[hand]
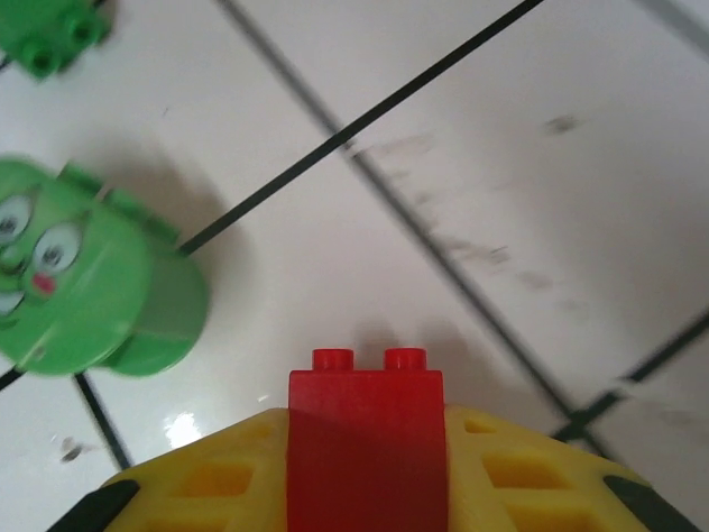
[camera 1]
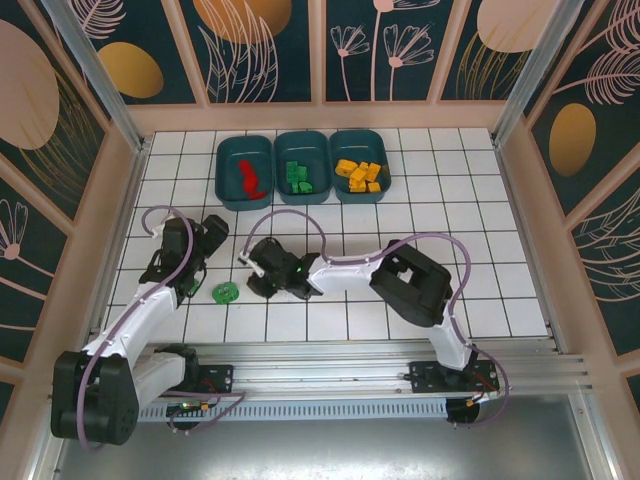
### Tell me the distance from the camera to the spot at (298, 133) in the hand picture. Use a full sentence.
The camera sees the spot at (298, 133) in the hand picture at a depth of 13.4 centimeters.

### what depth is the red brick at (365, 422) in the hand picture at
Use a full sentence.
The red brick at (365, 422) in the hand picture lies at roughly 8.1 centimeters from the camera.

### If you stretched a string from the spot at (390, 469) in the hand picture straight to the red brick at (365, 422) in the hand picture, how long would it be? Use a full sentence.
Measured point to point, the spot at (390, 469) in the hand picture and the red brick at (365, 422) in the hand picture are 0.9 centimeters apart.

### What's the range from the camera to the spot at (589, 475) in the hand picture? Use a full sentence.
The scene depth at the spot at (589, 475) in the hand picture is 6.2 centimeters.

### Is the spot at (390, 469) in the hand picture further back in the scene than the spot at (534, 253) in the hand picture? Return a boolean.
False

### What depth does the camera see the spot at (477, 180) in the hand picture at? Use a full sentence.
The z-distance from the camera to the spot at (477, 180) in the hand picture is 12.5 centimeters.

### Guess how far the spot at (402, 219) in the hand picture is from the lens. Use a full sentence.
The distance between the lens and the spot at (402, 219) in the hand picture is 12.4 centimeters.

